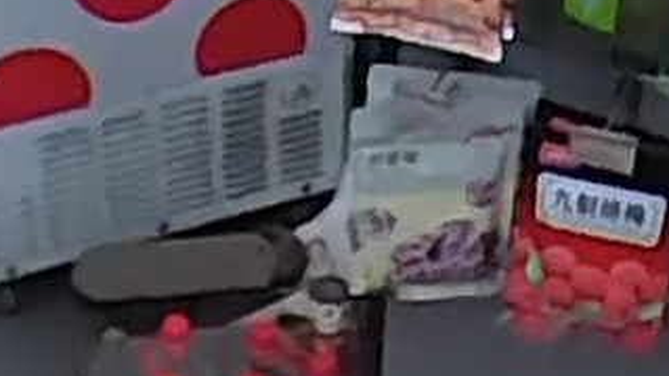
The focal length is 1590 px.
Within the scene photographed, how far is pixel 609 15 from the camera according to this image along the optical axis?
1.418 metres

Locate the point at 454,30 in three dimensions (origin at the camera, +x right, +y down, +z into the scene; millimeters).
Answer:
(109, -143, 1448)

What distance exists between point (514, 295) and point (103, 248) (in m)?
1.003

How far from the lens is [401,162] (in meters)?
1.581

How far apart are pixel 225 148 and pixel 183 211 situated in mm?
123

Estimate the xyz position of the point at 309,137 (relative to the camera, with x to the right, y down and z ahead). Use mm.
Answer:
(-41, -82, 2583)

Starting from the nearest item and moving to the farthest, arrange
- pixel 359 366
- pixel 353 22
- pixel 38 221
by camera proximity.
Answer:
pixel 353 22
pixel 359 366
pixel 38 221

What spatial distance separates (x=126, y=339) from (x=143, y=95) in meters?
0.364

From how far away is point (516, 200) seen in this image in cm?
161.7

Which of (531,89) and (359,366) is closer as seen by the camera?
(531,89)

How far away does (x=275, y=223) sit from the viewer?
8.643 ft

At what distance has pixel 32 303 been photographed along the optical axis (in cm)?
243.4

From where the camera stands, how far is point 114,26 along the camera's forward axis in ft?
7.549

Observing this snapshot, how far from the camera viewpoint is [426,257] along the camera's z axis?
5.417 ft

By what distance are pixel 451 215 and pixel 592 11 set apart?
0.295 meters

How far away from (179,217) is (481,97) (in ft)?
3.485

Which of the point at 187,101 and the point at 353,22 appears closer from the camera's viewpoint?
the point at 353,22

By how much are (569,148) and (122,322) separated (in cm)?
105.2

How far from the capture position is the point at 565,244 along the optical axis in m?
1.548

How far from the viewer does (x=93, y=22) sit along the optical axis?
7.420 feet

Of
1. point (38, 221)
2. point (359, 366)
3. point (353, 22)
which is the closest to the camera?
point (353, 22)

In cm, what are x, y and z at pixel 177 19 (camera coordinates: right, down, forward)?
(-23.3, -24.8, 235.5)
